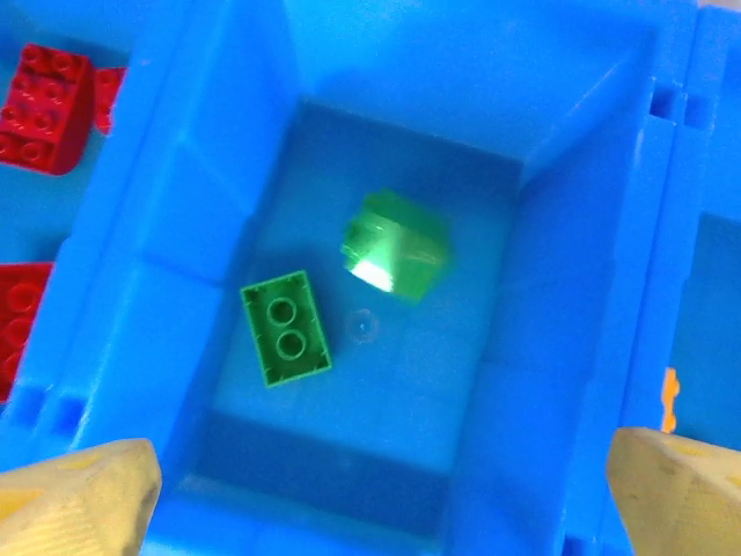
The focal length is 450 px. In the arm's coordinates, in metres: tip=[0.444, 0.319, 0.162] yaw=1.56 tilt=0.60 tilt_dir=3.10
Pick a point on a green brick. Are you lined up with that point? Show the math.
Green brick: at (279, 304)
Where the gripper would land if it went straight down: (376, 395)
Error right in the picture ≈ -0.044 m
Error up in the picture ≈ 0.046 m
Picture right, in the arm's axes = (cos(yaw), sin(yaw)) = (cos(1.56), sin(1.56)) = (0.011, 1.000)
Picture up, in the arm's axes = (-sin(yaw), cos(yaw)) = (-1.000, 0.011)
Move = error right * picture right + error up * picture up = -0.044 * (0.011, 1.000) + 0.046 * (-1.000, 0.011) = (-0.046, -0.043) m
New position = tip + move = (0.444, 0.319) + (-0.046, -0.043) = (0.398, 0.276) m
Length of the move = sqrt((-0.046)^2 + (-0.043)^2) = 0.063 m
Lined up (within 0.02 m)? 0.063 >= 0.02, so no
